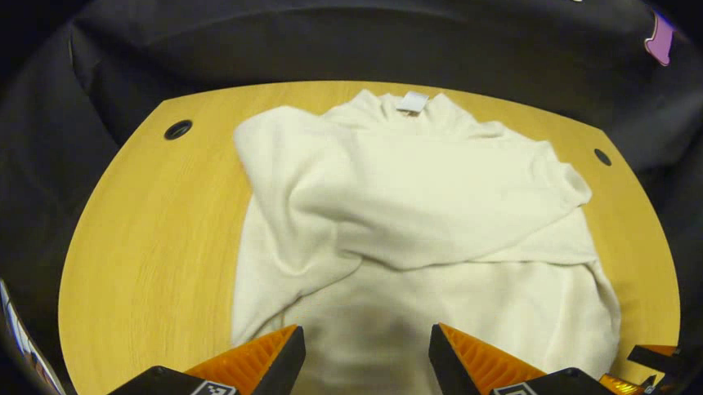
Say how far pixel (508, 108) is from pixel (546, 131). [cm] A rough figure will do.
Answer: 8 cm
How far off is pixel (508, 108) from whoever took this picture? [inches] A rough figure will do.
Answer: 15 in
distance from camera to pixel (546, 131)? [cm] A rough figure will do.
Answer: 36 cm
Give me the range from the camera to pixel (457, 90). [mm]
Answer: 404 mm
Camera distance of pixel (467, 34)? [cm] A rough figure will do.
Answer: 32 cm
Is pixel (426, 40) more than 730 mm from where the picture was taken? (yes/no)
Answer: no
